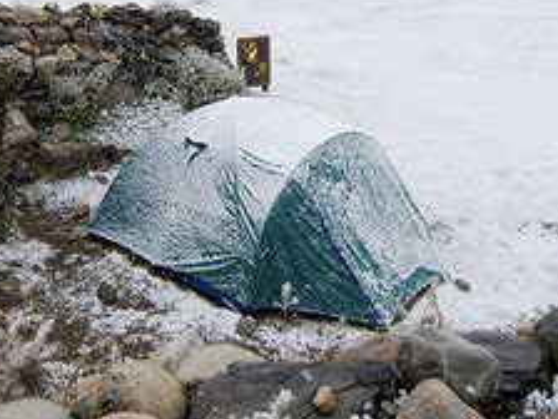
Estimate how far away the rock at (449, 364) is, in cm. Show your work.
Endpoints: (399, 346), (501, 380)
Real size ≈ 42.8 cm
Apparent size = sqrt((501 - 399)^2 + (380 - 346)^2) = 108 px
Focal length ≈ 710 px
Depth = focal length * real size / apparent size = 710 * 42.8 / 108 = 281.4 cm
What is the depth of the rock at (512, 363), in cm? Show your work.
Endpoints: (478, 329), (520, 393)
Real size ≈ 32.2 cm
Apparent size = sqrt((520 - 478)^2 + (393 - 329)^2) = 77 px
Depth = focal length * real size / apparent size = 710 * 32.2 / 77 = 296.9 cm
